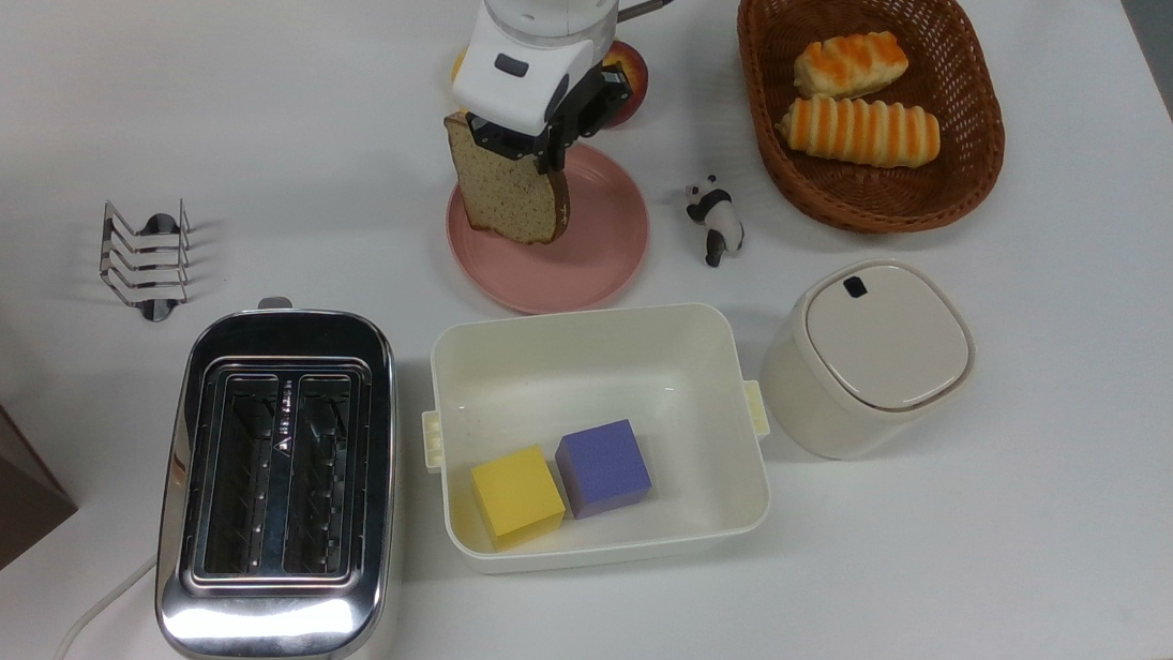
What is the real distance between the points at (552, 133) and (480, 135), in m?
0.09
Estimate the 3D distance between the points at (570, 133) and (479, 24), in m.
0.17
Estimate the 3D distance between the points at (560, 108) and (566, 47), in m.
0.08
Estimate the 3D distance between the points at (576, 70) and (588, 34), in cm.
2.5
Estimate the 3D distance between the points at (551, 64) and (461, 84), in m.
0.06
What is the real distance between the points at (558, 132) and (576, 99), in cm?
10.4
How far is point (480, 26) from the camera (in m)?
0.61
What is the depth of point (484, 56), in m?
0.61
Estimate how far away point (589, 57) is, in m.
0.61
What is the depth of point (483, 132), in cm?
72.8
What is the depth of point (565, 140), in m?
0.77
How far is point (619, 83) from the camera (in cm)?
73.5
